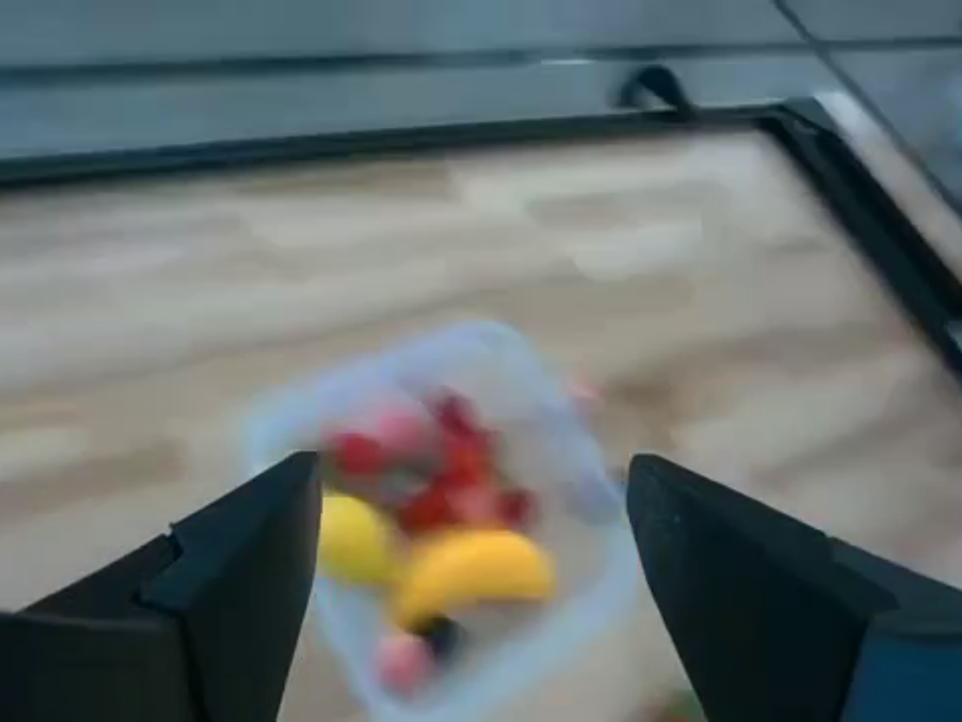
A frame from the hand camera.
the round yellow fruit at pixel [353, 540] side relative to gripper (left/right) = left
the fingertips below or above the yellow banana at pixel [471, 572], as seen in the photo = above
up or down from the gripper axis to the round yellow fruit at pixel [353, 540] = down
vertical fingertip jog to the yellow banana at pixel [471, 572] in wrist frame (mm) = down: 183
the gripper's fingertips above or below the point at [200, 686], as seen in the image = above
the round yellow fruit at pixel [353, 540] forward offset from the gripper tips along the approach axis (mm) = 202
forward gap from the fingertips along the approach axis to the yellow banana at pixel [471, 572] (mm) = 215
